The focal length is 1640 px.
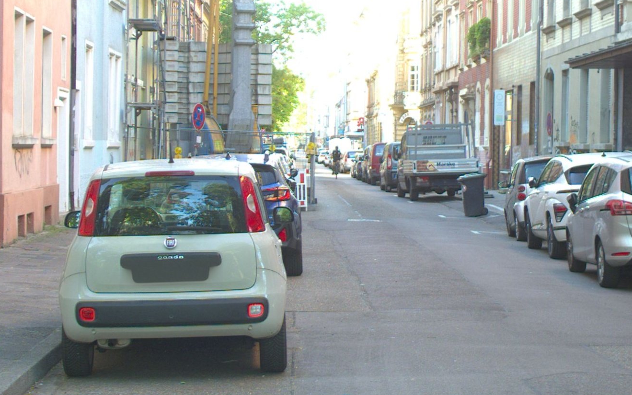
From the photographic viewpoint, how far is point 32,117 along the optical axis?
83.4 ft

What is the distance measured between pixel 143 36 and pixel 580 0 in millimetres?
13671

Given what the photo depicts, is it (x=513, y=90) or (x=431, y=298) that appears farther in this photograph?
(x=513, y=90)

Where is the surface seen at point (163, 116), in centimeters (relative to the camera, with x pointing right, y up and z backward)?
(-459, 241, -4922)

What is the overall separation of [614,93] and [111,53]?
42.4 feet

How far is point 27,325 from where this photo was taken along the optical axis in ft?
45.6

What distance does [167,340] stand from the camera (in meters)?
11.3

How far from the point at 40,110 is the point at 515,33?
37.8 meters

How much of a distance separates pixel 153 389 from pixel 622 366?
372 centimetres

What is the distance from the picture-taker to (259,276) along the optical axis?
448 inches

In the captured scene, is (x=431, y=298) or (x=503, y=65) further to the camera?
(x=503, y=65)

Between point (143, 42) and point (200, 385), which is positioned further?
point (143, 42)

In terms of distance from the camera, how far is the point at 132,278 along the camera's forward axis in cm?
1129

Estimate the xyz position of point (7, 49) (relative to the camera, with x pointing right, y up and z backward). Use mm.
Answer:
(-4393, 2092, -23282)

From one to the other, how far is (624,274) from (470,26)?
58.0 meters

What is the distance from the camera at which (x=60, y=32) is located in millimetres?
29409

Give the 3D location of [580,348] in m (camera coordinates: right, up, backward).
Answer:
(2.17, -1.23, -13.58)

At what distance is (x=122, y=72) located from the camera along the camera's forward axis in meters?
37.0

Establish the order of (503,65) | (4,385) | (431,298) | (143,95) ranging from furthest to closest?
(503,65) → (143,95) → (431,298) → (4,385)

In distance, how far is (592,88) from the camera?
44197 mm

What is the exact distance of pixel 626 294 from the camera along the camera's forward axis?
18.9m

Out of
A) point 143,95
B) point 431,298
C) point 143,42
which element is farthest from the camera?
point 143,95

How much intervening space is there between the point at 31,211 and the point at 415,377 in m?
14.0
